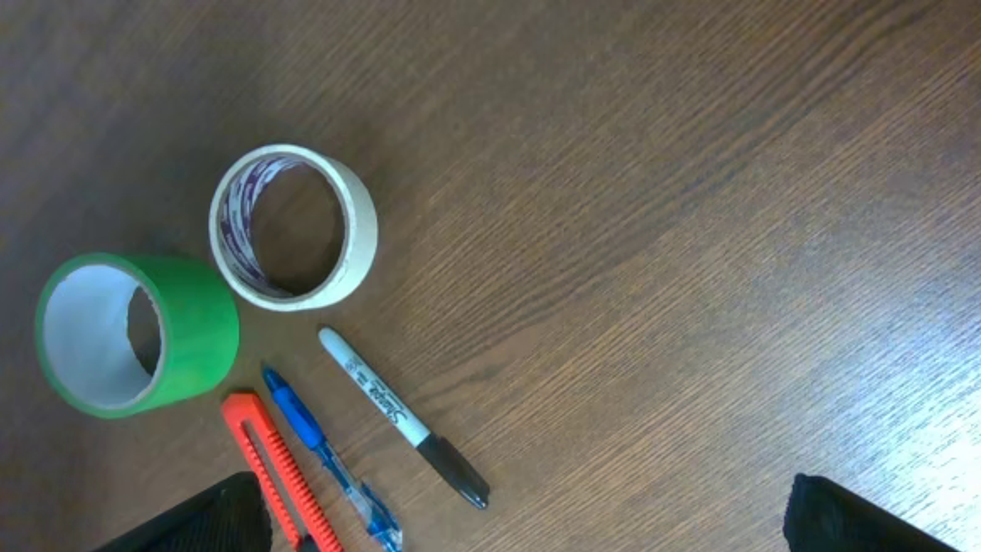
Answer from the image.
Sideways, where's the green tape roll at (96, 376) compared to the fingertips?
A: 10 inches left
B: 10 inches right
A
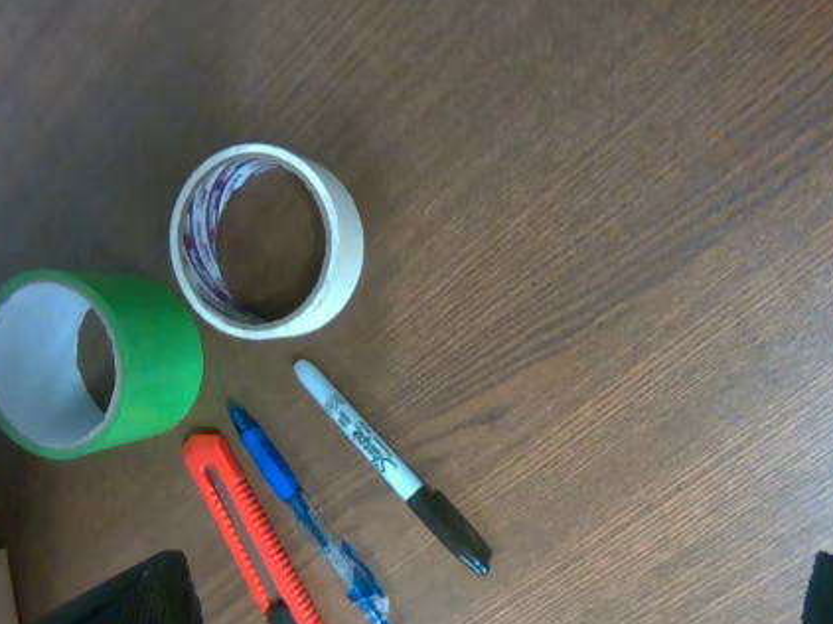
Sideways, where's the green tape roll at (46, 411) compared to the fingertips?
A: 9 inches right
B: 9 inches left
B
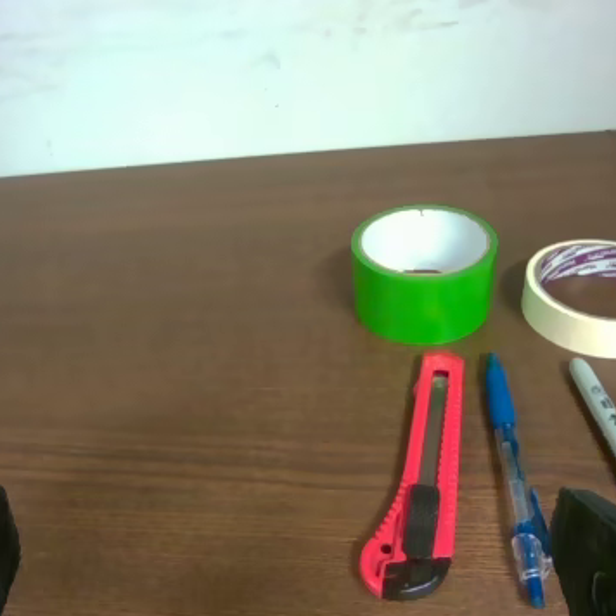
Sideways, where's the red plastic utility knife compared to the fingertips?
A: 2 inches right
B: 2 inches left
A
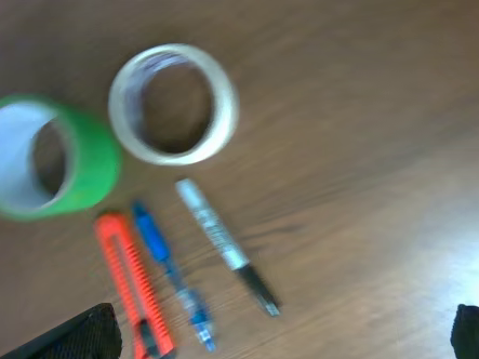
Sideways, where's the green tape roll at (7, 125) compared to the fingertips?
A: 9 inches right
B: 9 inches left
B
